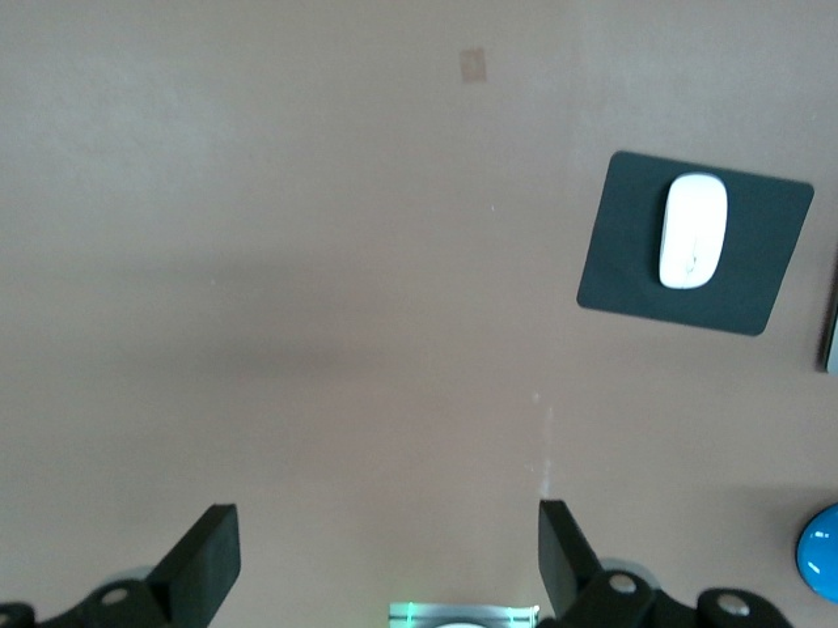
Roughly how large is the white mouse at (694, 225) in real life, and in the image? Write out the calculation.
Actual size ~ 11.3 cm
Opposite edges: (685, 288), (702, 173)
Size in the image = sqrt((702 - 685)**2 + (288 - 173)**2) = 116 px
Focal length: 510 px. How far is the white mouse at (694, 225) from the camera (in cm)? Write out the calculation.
Depth = focal length * actual size / size in the image = 510 * 11.3 / 116 = 49.7 cm
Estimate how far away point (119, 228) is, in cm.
53.2
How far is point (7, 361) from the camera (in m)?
0.58
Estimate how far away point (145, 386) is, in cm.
58.2
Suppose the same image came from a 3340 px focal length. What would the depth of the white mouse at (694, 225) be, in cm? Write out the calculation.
Depth = focal length * actual size / size in the image = 3340 * 11.3 / 116 = 325.4 cm
